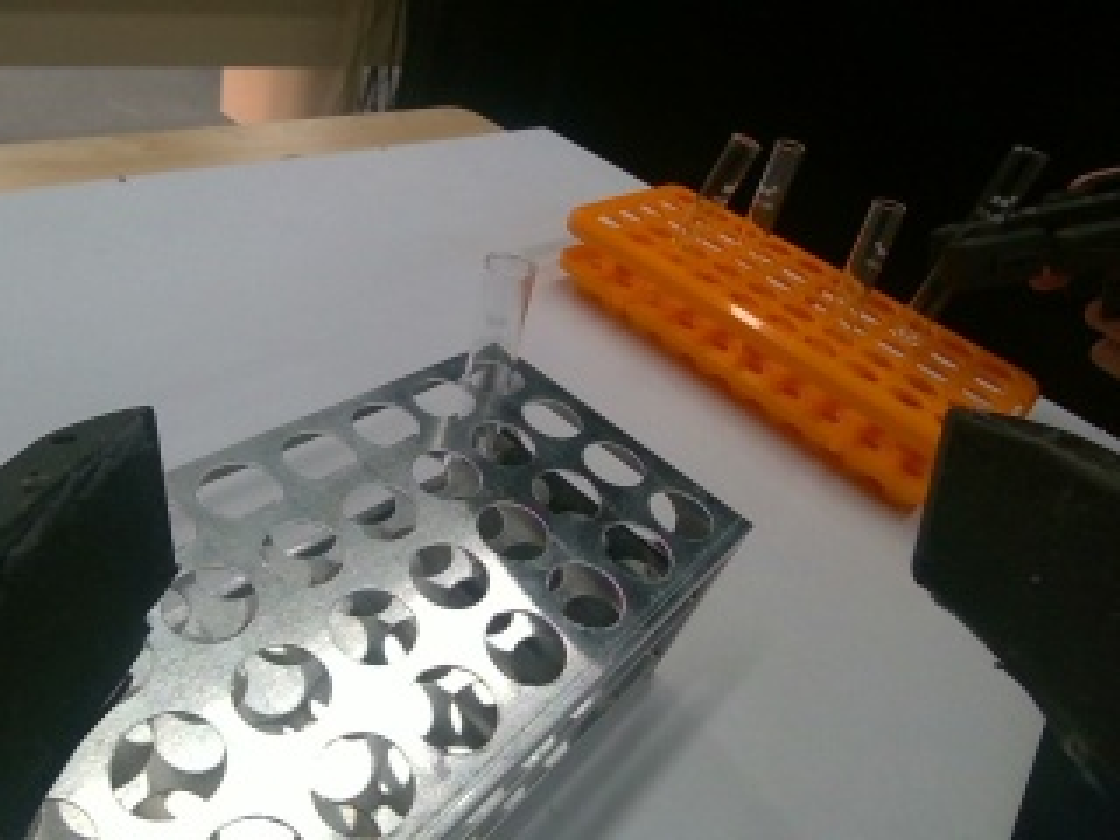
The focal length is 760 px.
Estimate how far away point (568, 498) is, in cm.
20.6
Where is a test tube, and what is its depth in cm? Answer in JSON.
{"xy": [505, 288], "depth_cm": 21.5}
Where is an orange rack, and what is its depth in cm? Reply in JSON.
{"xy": [855, 372], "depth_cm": 36.6}
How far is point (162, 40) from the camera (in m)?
1.545
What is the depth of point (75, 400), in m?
0.292
